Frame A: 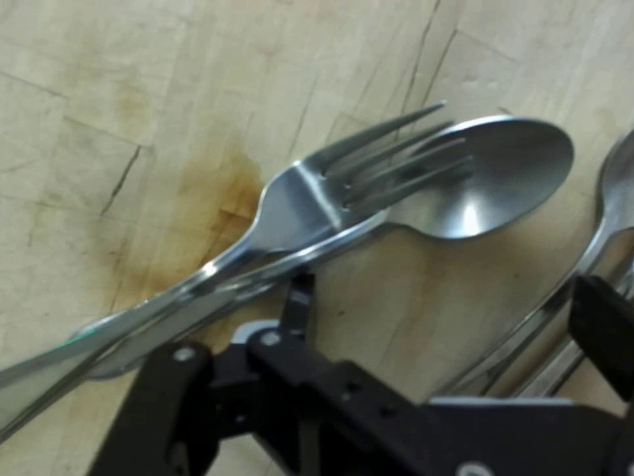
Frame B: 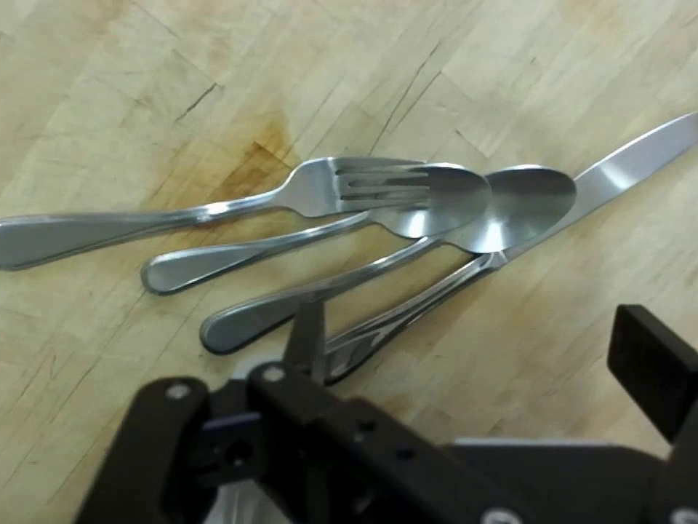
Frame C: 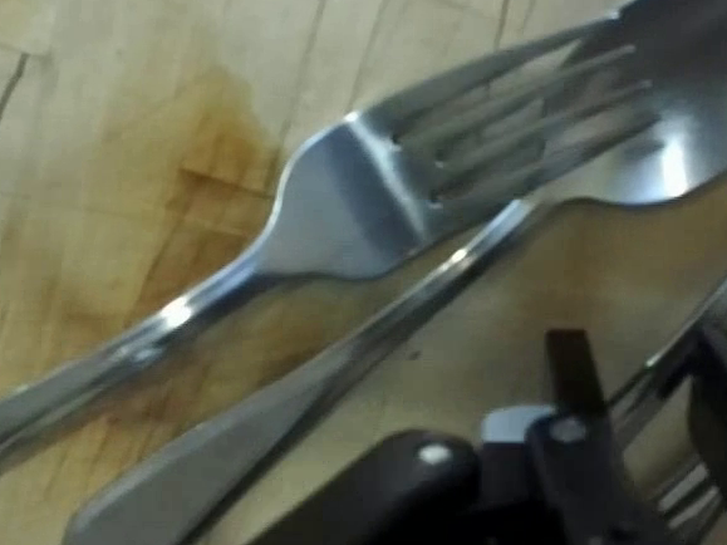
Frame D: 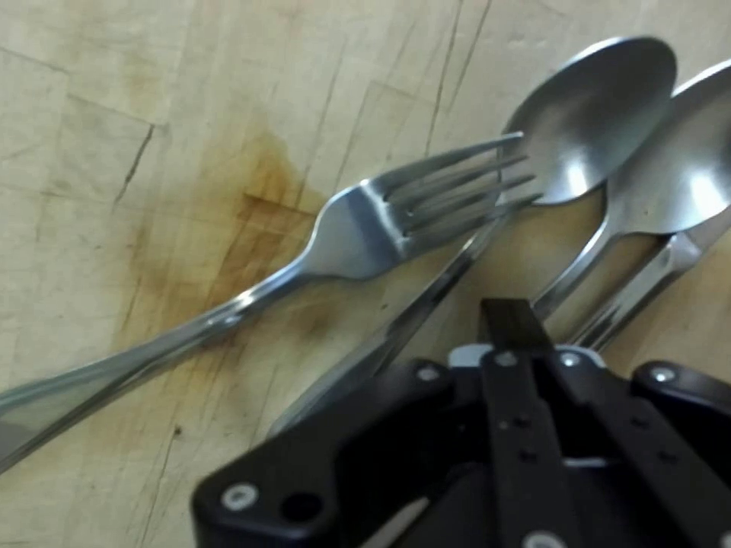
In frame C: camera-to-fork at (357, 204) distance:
15.6 centimeters
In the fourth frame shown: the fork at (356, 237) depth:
15.8 centimeters
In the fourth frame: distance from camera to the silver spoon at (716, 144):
15.8 centimeters
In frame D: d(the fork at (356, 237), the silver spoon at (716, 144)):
10.9 centimeters
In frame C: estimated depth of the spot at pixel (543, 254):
16.8 centimeters
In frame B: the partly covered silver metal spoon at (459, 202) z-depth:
25.7 centimeters
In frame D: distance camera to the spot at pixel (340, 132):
15.5 centimeters
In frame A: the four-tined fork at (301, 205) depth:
14.1 centimeters
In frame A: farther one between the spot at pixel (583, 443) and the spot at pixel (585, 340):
the spot at pixel (585, 340)
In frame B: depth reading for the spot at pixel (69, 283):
24.9 centimeters
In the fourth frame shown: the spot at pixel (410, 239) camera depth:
15.9 centimeters
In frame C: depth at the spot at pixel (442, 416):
17.6 centimeters
